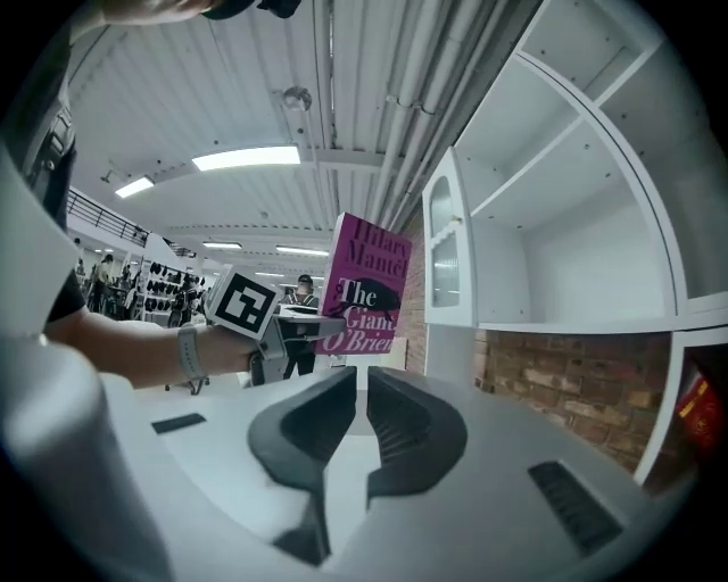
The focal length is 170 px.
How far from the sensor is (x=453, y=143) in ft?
3.21

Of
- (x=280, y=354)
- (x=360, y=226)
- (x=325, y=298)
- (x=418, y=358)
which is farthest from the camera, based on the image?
(x=418, y=358)

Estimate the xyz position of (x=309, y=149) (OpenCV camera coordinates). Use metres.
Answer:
(-0.561, -1.395, 1.444)

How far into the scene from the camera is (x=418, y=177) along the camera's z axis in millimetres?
1354

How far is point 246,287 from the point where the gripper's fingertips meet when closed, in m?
0.14

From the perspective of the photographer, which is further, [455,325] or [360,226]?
[455,325]

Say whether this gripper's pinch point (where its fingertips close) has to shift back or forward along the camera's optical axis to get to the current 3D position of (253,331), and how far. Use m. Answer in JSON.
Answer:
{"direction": "forward", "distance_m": 0.060}

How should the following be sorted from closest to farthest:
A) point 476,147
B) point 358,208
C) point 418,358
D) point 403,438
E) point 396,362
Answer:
1. point 403,438
2. point 476,147
3. point 418,358
4. point 396,362
5. point 358,208

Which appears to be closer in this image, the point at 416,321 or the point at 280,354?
the point at 280,354

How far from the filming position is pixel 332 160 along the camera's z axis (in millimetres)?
1460

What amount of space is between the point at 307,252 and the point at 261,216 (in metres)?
1.24

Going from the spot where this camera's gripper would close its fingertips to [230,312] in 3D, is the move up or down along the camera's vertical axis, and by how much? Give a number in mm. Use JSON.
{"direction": "up", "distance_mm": 25}

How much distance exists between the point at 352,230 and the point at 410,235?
176.1 centimetres

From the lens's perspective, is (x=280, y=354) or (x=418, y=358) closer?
(x=280, y=354)

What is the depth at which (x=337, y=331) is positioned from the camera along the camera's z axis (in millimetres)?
269

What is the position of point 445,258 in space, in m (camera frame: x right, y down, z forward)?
(0.285, -0.095, 0.572)

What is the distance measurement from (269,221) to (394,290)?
11.571 feet

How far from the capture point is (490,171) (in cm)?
50.1

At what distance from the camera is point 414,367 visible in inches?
56.49

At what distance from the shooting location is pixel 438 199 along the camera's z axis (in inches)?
24.87

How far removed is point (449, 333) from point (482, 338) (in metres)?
0.20

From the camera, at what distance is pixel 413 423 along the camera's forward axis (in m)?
0.07

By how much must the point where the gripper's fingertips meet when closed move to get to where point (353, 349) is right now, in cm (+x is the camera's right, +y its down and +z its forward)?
(-1.4, 6.1, 18.7)

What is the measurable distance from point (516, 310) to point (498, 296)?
0.09 metres

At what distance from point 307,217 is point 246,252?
95.57 inches

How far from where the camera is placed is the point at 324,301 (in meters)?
0.28

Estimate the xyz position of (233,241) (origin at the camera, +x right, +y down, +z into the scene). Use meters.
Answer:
(-3.173, -1.066, 3.506)
